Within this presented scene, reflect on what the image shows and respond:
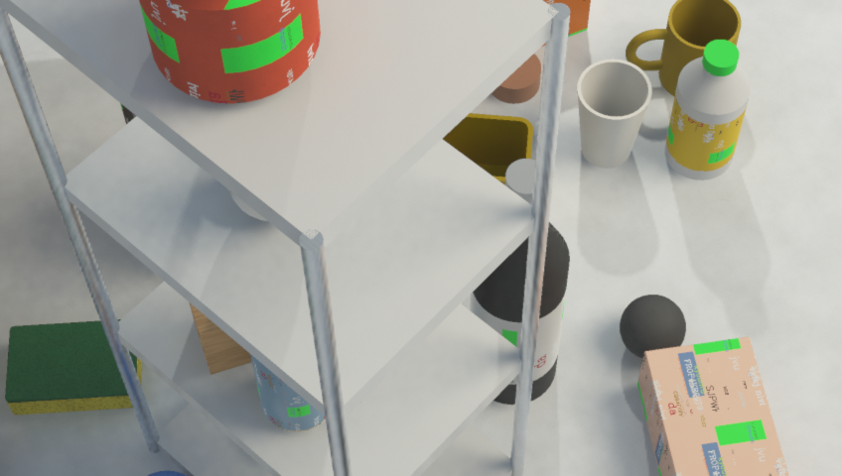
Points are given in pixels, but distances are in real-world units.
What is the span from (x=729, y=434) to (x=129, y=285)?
1.779 ft

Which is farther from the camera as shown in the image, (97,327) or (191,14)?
(97,327)

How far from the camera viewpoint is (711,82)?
1.445 m

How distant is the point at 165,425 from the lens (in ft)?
4.680

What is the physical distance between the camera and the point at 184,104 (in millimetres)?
847

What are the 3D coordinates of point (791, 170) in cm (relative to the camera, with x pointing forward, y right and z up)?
(155.1, 34.3, 6.3)

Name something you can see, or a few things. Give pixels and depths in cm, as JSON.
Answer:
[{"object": "ball", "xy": [651, 324], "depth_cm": 140.9}, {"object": "sponge", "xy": [64, 369], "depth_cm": 142.0}]

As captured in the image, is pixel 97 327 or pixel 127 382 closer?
pixel 127 382

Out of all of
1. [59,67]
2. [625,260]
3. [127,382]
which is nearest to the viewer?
[127,382]

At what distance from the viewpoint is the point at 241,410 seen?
1196mm

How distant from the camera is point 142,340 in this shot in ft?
4.022

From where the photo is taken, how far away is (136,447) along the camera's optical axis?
1417mm

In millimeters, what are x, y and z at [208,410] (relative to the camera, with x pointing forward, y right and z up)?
(1197, -152, -123)

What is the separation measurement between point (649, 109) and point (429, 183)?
57.9 centimetres

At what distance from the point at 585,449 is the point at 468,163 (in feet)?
1.402

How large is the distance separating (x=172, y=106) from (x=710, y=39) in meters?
0.866

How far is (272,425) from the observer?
1190 millimetres

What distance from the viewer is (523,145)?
151.8 centimetres
